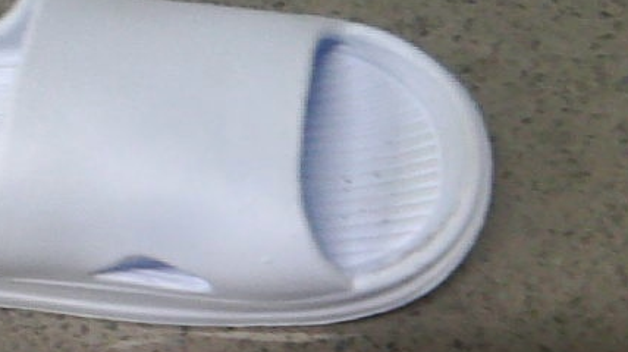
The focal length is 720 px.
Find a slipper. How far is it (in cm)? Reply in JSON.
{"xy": [101, 154], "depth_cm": 17.6}
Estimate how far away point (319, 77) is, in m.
0.22
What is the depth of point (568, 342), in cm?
19.5
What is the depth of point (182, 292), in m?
0.19
